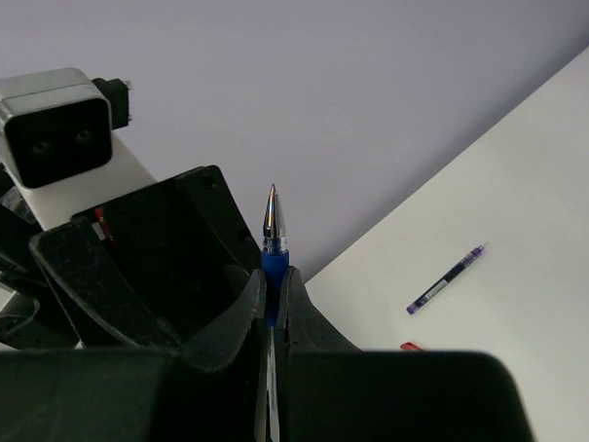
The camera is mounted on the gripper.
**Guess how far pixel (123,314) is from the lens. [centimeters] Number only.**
14.5

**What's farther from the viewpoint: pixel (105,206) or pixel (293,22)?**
pixel (293,22)

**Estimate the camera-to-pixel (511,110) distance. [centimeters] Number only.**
54.4

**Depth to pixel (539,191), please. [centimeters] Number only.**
42.8

